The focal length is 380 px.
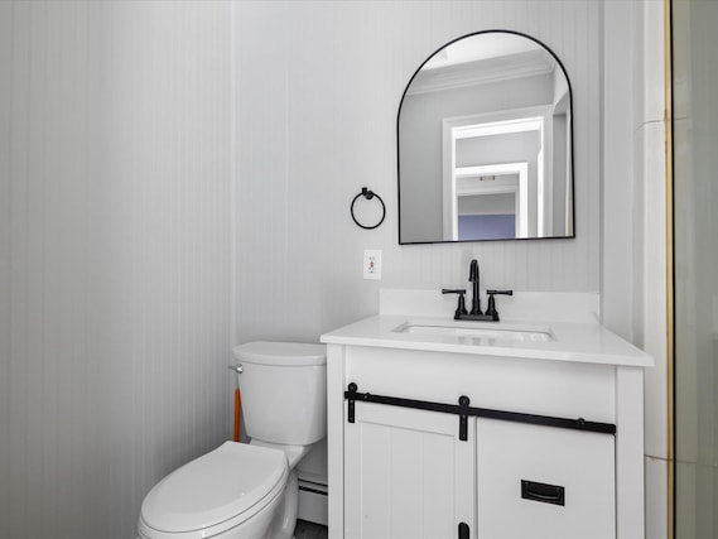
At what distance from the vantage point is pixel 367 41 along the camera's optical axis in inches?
64.1

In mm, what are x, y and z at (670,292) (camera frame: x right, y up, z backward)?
(879, -64, -1041)

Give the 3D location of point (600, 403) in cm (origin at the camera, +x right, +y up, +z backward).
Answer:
(58, -32, -90)

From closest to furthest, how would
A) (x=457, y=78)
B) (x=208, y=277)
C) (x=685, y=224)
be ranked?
(x=685, y=224), (x=457, y=78), (x=208, y=277)

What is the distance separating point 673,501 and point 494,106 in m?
1.35

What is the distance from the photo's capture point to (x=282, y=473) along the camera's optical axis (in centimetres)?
119

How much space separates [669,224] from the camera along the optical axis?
1.05 metres

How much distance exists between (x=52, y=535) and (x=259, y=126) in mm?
1683

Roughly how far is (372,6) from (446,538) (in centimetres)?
194

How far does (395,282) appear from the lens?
158 centimetres

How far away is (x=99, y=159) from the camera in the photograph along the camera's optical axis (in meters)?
1.29

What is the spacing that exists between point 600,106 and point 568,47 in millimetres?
247

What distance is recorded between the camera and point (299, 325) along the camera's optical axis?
5.81ft

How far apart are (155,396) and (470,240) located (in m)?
1.34

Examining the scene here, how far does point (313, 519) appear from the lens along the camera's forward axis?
1668mm

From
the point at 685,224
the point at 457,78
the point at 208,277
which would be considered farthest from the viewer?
the point at 208,277

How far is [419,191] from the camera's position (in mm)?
1542

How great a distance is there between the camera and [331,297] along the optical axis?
5.57 feet

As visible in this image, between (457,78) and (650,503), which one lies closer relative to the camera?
(650,503)

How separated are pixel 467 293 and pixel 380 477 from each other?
0.71 meters

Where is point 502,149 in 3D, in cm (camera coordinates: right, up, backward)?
(55, 45, -142)

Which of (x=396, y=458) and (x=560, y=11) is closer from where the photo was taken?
(x=396, y=458)

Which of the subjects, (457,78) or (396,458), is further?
(457,78)
